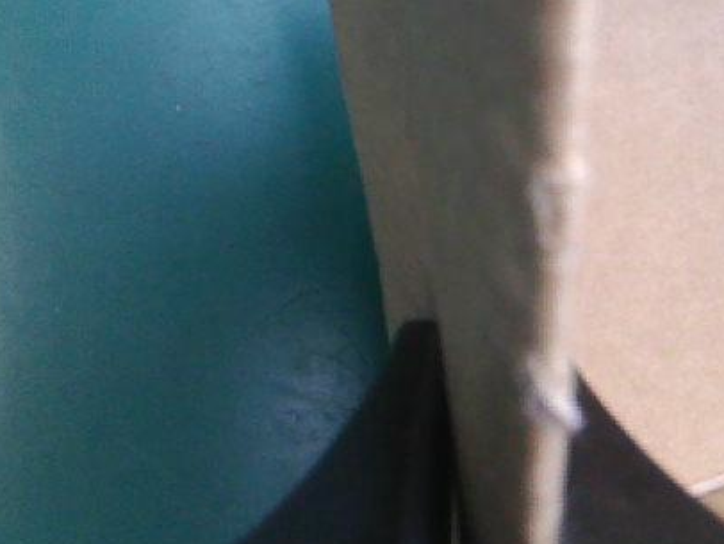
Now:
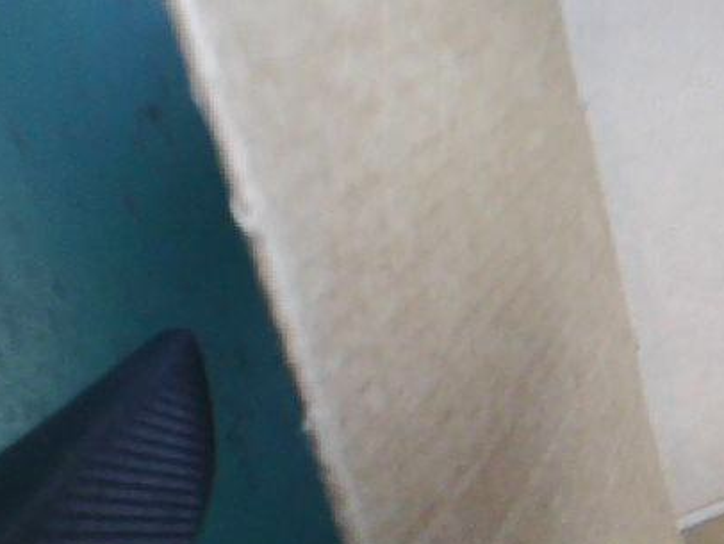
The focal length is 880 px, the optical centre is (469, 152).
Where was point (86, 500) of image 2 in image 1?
on the gripper
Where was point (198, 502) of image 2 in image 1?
on the gripper
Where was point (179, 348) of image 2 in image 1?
on the gripper
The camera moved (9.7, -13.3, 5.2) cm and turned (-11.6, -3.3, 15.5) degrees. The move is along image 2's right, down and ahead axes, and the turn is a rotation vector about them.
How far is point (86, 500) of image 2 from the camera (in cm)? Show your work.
Same point in image 1: it moves with the camera, so can't triangulate
Estimated depth ≈ 8.5 cm
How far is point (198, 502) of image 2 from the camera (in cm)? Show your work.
Same point in image 1: it moves with the camera, so can't triangulate
Estimated depth ≈ 11.3 cm
